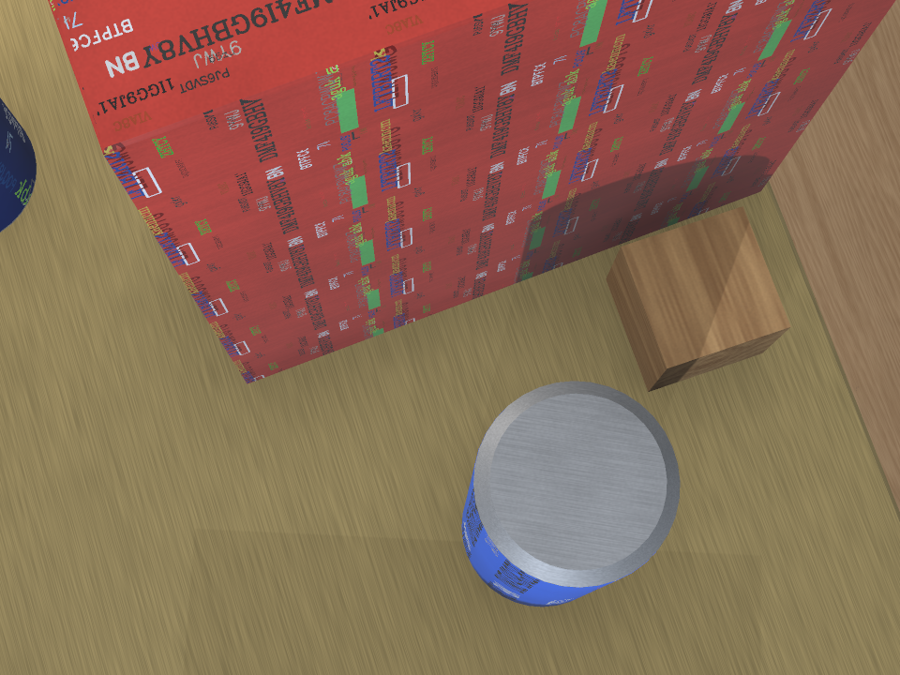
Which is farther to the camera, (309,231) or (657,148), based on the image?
(657,148)

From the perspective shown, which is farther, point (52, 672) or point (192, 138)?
point (52, 672)

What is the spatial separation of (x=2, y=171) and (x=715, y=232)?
9.23 inches

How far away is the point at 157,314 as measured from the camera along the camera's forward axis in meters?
0.532

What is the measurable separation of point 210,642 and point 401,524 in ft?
0.245

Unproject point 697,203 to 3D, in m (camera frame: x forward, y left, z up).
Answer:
(0.524, -0.085, 0.046)

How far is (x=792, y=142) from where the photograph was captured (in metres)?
0.491

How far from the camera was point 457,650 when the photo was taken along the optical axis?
51.0cm

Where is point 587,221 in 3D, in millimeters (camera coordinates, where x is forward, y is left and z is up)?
(489, -44, 37)

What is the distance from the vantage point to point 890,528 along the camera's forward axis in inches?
20.49

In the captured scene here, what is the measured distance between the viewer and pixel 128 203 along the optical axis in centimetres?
54.0

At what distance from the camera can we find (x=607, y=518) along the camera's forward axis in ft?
1.265

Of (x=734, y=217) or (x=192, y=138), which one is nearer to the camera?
(x=192, y=138)

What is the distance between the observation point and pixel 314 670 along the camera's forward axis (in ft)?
1.665

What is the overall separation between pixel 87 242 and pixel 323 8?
0.863 ft

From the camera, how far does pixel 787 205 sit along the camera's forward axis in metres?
1.422

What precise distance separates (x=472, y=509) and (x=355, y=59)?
6.00 inches
